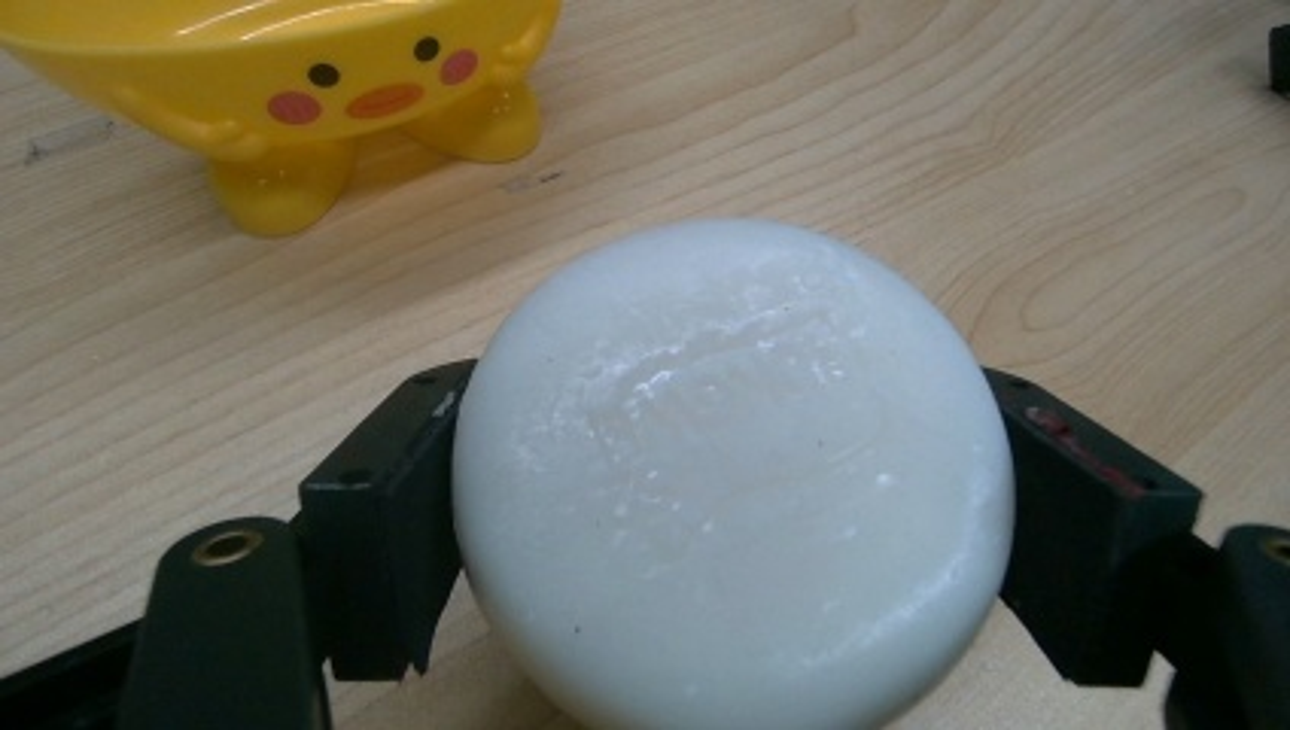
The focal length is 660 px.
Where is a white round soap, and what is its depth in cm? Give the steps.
Position in the image: (731, 463)
Endpoints: (454, 474), (1008, 474)
Size in the image = 1008 − 454 = 554 px
Physical size ≈ 6.2 cm
Depth = focal length × physical size ÷ size in the image = 660 × 6.2 ÷ 554 = 7.4 cm
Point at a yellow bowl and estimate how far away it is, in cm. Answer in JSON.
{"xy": [263, 80], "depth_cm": 12.8}
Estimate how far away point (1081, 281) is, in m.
0.185
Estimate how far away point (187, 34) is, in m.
0.120
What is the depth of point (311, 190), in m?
0.168
